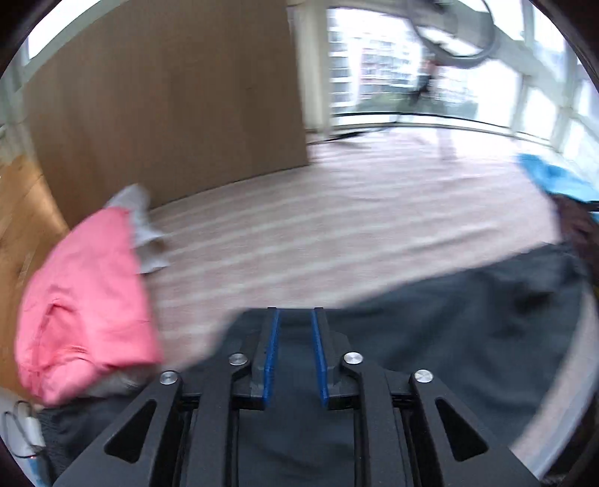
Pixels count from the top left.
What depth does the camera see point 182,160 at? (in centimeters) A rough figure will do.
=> I'd say 32 centimeters.
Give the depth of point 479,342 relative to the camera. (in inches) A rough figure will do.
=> Estimated at 7 inches.
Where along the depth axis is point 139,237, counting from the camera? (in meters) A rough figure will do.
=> It's roughly 0.26 meters from the lens.
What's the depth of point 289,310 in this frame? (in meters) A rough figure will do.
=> Close to 0.22 meters.
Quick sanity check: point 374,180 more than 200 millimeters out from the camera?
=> Yes
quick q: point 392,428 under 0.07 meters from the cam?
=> Yes
